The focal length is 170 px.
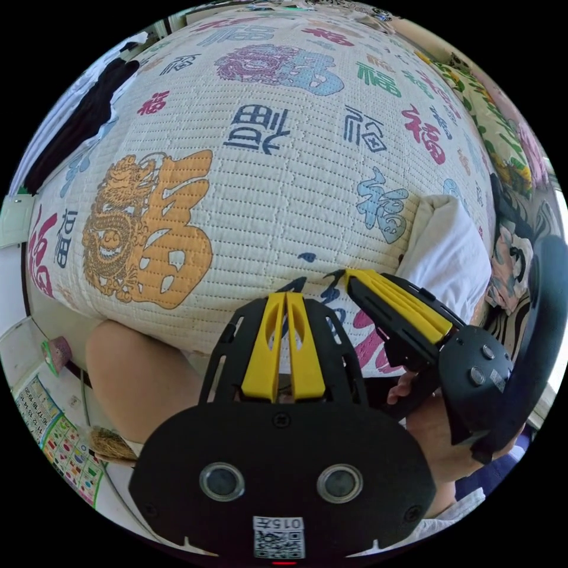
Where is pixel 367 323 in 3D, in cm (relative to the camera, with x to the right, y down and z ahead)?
(12.1, 5.3, 23.0)

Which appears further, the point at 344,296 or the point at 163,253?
the point at 344,296

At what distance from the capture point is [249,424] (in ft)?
0.145

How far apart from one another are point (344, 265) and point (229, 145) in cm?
20.3

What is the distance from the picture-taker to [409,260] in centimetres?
20.3

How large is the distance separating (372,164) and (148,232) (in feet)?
0.988

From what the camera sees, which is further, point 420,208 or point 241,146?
point 420,208

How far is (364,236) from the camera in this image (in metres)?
0.198

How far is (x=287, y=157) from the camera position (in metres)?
0.157

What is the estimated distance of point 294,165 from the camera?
0.528ft

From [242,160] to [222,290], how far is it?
15.2 centimetres

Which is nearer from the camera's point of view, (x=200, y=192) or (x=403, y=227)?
(x=200, y=192)

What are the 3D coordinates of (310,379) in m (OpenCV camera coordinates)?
(0.010, 0.038, 0.064)

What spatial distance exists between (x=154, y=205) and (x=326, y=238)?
213mm

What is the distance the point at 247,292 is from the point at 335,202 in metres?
0.150

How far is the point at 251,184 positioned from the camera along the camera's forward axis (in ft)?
0.525

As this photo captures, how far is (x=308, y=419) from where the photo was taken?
4.6cm

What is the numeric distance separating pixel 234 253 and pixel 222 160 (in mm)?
111

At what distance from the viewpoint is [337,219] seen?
0.610 ft

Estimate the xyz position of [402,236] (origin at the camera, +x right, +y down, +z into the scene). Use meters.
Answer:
(0.173, -0.078, 0.207)

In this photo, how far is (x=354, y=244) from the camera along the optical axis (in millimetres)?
198
